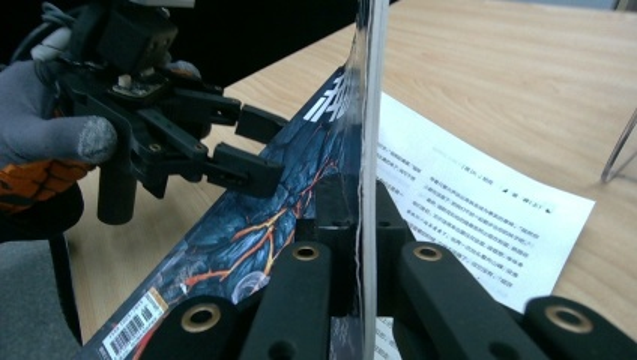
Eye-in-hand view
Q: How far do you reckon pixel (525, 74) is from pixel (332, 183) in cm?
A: 30.7cm
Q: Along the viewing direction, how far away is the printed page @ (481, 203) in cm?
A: 21.4cm
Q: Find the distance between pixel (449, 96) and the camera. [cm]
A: 31.8cm
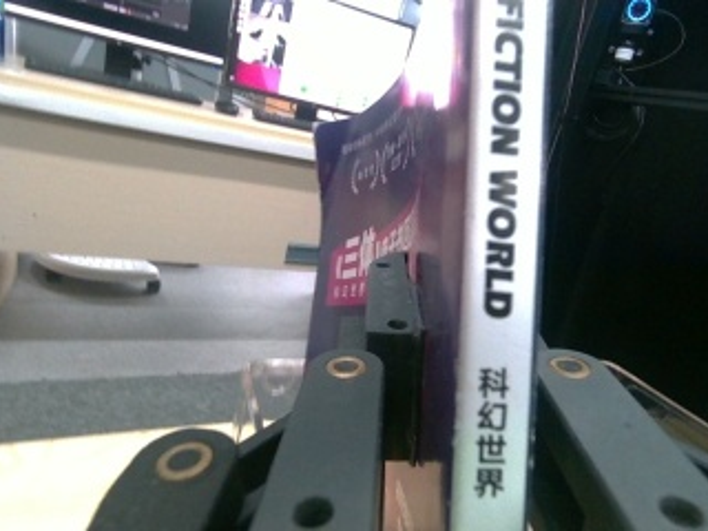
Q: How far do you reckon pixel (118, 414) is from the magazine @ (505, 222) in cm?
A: 138.6cm
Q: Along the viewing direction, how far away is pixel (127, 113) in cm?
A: 118.4cm
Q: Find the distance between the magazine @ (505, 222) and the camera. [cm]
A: 5.5cm
